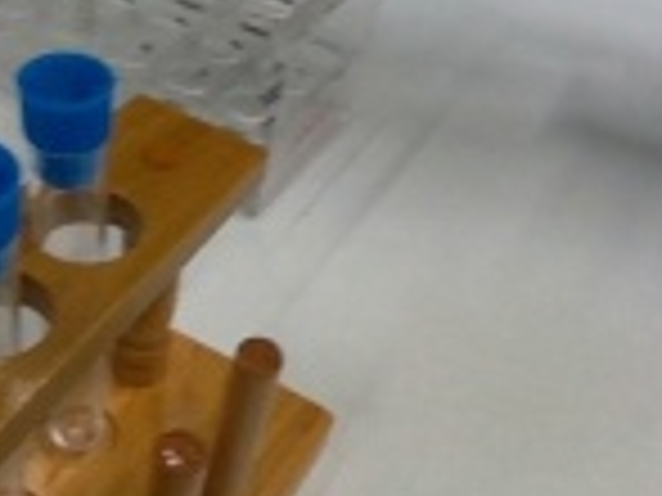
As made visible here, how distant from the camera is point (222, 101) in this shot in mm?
317

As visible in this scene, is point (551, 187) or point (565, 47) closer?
point (551, 187)

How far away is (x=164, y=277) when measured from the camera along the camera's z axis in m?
0.190

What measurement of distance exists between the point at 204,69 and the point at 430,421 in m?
0.131

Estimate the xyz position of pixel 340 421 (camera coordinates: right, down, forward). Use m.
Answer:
(0.002, 0.049, 0.277)

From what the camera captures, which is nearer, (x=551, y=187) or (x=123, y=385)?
(x=123, y=385)

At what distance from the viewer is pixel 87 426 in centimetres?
23.5

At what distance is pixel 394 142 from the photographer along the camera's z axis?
15.16 inches

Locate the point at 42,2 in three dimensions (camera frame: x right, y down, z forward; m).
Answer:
(-0.099, -0.084, 0.328)

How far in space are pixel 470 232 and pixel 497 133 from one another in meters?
0.068

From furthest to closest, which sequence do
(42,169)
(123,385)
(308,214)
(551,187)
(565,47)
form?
(565,47), (551,187), (308,214), (123,385), (42,169)

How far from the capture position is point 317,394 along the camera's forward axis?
0.282 m

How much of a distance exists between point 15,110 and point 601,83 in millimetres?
256

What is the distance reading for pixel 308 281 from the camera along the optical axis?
316 mm

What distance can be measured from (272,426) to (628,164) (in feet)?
0.719

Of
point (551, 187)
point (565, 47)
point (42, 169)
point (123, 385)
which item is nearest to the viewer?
point (42, 169)

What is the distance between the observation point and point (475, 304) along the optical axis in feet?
1.066

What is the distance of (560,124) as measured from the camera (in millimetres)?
418

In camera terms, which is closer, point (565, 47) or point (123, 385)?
point (123, 385)

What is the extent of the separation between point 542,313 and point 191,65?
0.140 metres

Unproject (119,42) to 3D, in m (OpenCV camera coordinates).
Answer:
(-0.072, -0.069, 0.326)

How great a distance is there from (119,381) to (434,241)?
136 mm

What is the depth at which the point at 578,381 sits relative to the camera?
0.308 m
